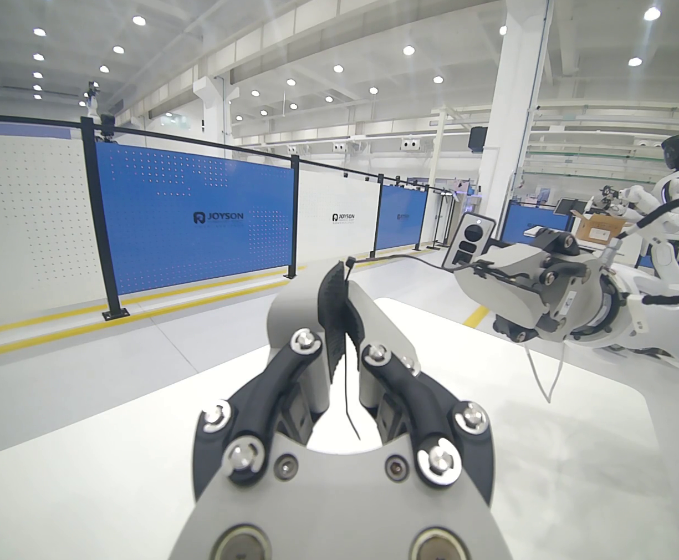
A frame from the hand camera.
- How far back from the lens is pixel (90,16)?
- 334.8 centimeters.
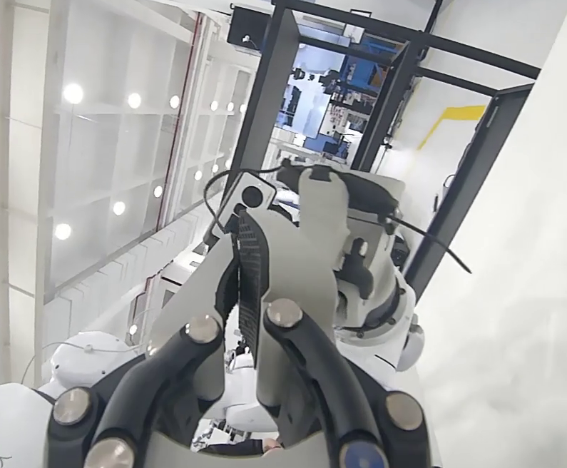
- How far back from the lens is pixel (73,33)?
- 274.4 centimeters.
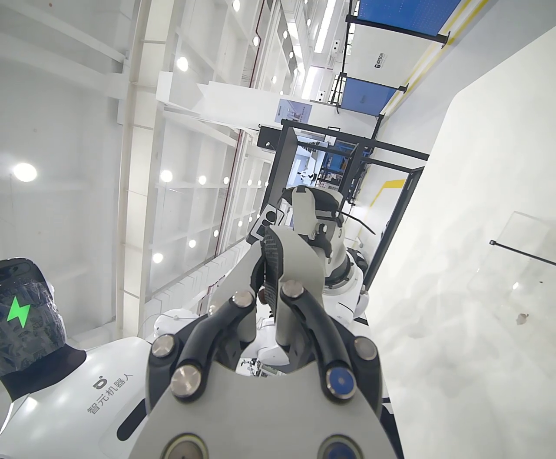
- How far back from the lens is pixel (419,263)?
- 41.2 centimeters.
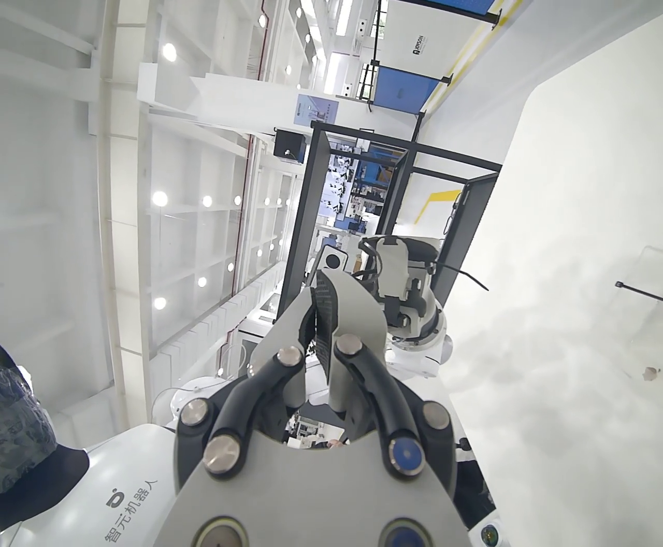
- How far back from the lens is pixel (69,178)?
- 222.8 centimeters.
